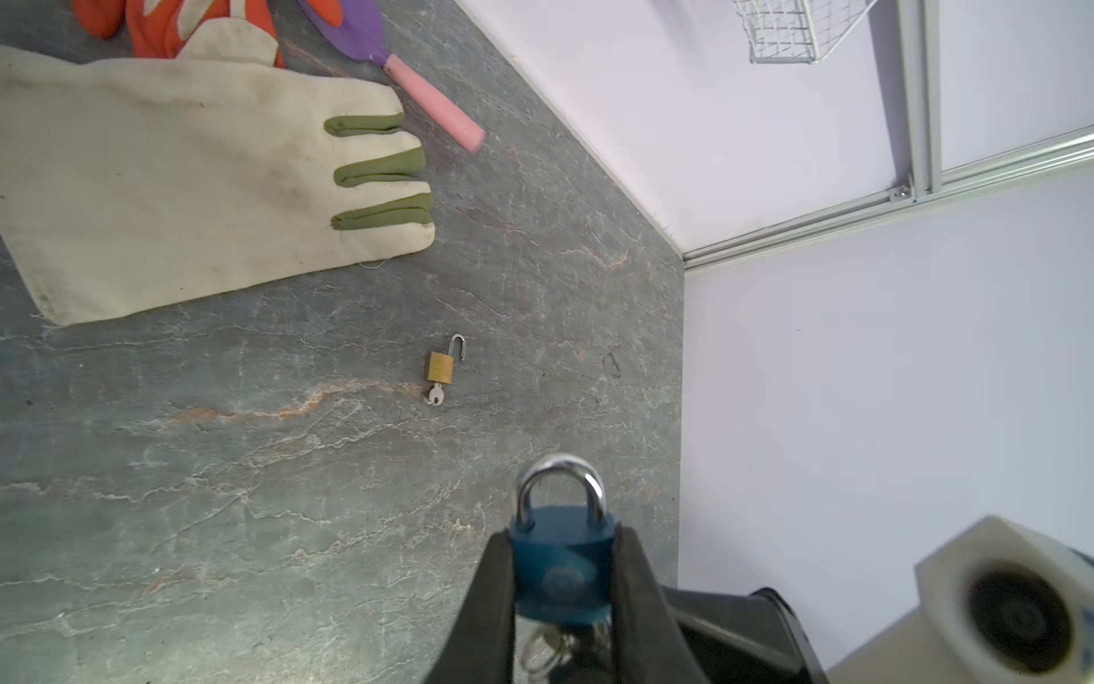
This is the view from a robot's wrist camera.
How about the blue padlock seen at (564, 537), does it exceed 1 cm across?
yes
Work out how far the orange glove seen at (165, 22) is from the blue padlock seen at (564, 537). Use a full sentence.
The orange glove seen at (165, 22) and the blue padlock seen at (564, 537) sit about 36.1 cm from each other.
The blue padlock seen at (564, 537) and the orange glove seen at (165, 22): which is further from the camera? Use a full sentence.
Of the blue padlock seen at (564, 537) and the orange glove seen at (165, 22), the one sitting further away is the orange glove.
Work out how far the small brass padlock seen at (442, 362) is from the camera's viewpoint. Use a full sentence.
The estimated depth of the small brass padlock seen at (442, 362) from the camera is 35.3 cm.
